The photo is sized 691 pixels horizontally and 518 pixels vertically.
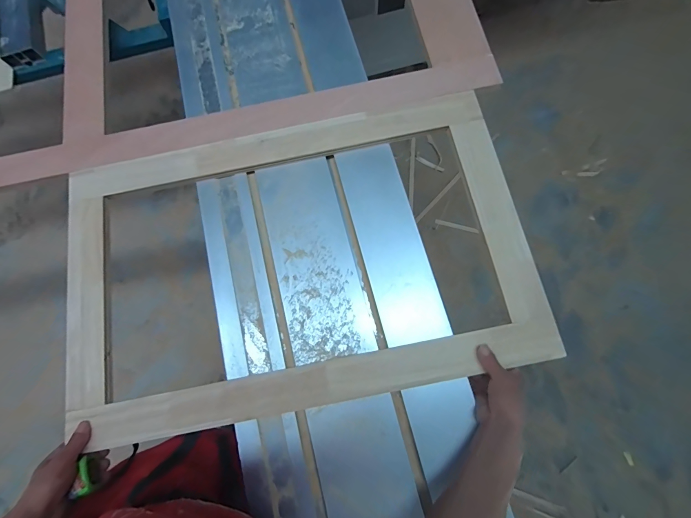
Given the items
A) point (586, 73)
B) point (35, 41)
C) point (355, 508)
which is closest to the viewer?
point (355, 508)

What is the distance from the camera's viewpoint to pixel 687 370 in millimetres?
1259

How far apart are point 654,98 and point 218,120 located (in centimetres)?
193.4

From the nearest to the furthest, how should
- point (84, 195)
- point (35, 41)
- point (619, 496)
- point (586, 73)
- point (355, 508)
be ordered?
point (355, 508), point (84, 195), point (35, 41), point (619, 496), point (586, 73)

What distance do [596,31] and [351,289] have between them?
2.077 m

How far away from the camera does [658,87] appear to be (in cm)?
149.3

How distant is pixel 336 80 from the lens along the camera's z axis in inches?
27.09

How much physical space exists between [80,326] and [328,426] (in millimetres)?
458

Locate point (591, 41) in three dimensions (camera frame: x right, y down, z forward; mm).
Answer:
(1262, -1115, 1678)

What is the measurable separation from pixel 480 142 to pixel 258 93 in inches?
18.09

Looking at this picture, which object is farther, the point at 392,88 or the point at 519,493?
the point at 519,493

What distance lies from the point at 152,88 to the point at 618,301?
232.3cm

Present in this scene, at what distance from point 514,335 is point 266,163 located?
1.770 ft

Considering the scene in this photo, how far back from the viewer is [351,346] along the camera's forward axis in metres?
0.553

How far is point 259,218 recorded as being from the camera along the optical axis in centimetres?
62.4

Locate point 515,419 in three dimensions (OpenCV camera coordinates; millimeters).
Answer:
(239, 226, 461)

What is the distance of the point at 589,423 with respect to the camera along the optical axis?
1293 millimetres

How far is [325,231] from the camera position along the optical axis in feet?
1.996

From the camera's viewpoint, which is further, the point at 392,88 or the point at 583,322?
the point at 583,322

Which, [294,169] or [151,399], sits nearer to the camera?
[151,399]

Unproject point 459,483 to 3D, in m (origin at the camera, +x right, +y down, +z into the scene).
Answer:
(0.153, 0.300, 0.437)

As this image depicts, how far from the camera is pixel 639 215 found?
1.499 m

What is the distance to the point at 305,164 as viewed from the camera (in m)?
0.639
